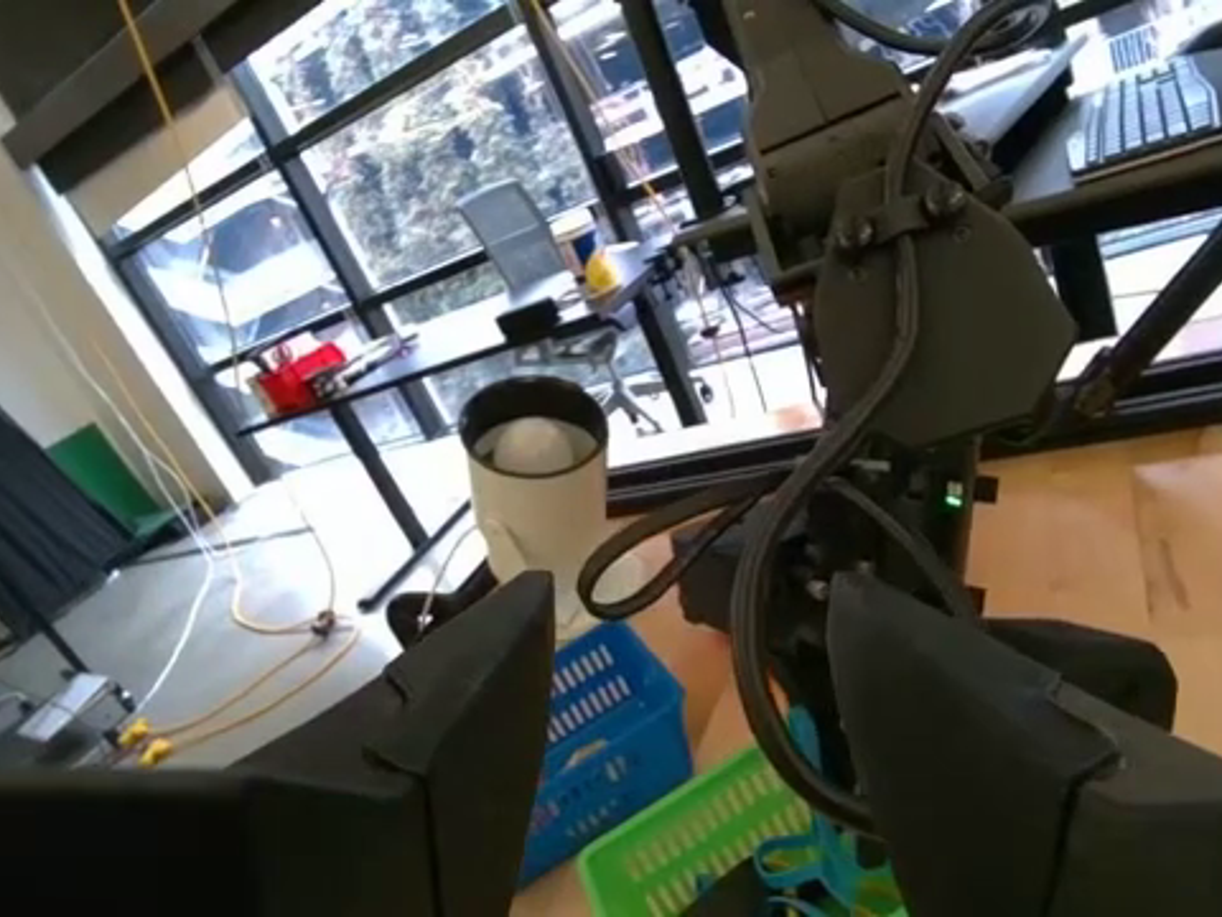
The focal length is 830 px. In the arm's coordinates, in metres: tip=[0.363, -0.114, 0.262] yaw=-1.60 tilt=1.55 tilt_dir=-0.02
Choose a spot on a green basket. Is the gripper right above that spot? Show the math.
Green basket: pixel (693, 836)
Spot straight below the gripper: below the picture
Error right in the picture ≈ -0.060 m
Error up in the picture ≈ 0.197 m
Picture right, in the arm's axes = (cos(yaw), sin(yaw)) = (cos(-1.60), sin(-1.60)) = (-0.029, -1.000)
Picture up, in the arm's axes = (-sin(yaw), cos(yaw)) = (1.000, -0.029)
Move = error right * picture right + error up * picture up = -0.060 * (-0.029, -1.000) + 0.197 * (1.000, -0.029) = (0.199, 0.054) m
Goal = tip + move = (0.363, -0.114) + (0.199, 0.054) = (0.562, -0.060) m
Length of the move = sqrt(0.199^2 + 0.054^2) = 0.206 m
Lined up (within 0.02 m)? 0.206 >= 0.02, so no
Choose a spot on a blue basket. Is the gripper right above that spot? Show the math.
Blue basket: pixel (619, 750)
Spot straight below the gripper: below the picture
Error right in the picture ≈ -0.093 m
Error up in the picture ≈ 0.262 m
Picture right, in the arm's axes = (cos(yaw), sin(yaw)) = (cos(-1.60), sin(-1.60)) = (-0.029, -1.000)
Picture up, in the arm's axes = (-sin(yaw), cos(yaw)) = (1.000, -0.029)
Move = error right * picture right + error up * picture up = -0.093 * (-0.029, -1.000) + 0.262 * (1.000, -0.029) = (0.265, 0.085) m
Goal = tip + move = (0.363, -0.114) + (0.265, 0.085) = (0.628, -0.029) m
Length of the move = sqrt(0.265^2 + 0.085^2) = 0.278 m
Lined up (within 0.02 m)? 0.278 >= 0.02, so no
